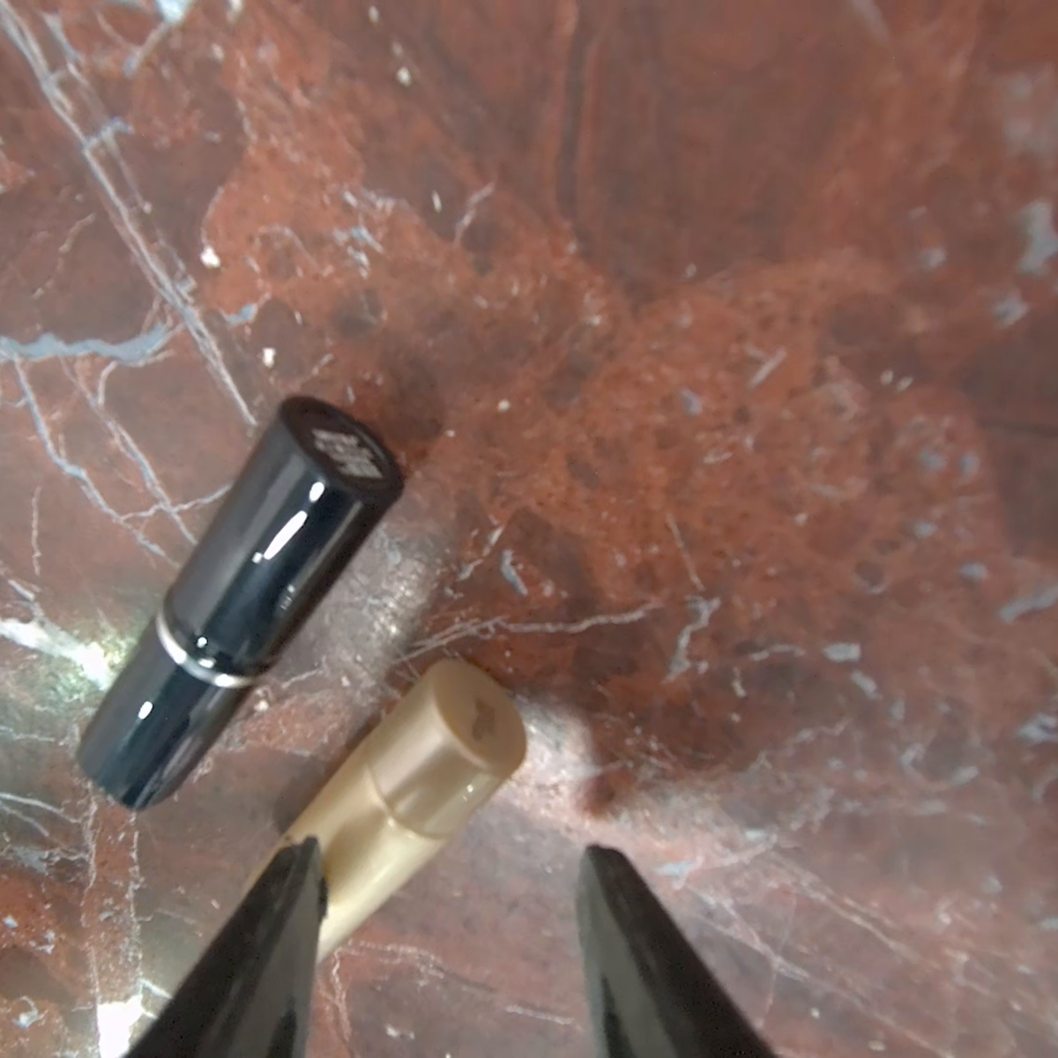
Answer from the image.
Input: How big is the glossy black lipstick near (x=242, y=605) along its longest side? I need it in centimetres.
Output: 7.4cm
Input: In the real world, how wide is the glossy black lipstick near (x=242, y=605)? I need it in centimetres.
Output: 1.8cm
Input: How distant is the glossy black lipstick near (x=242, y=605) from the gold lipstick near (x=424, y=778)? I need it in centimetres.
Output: 3.8cm
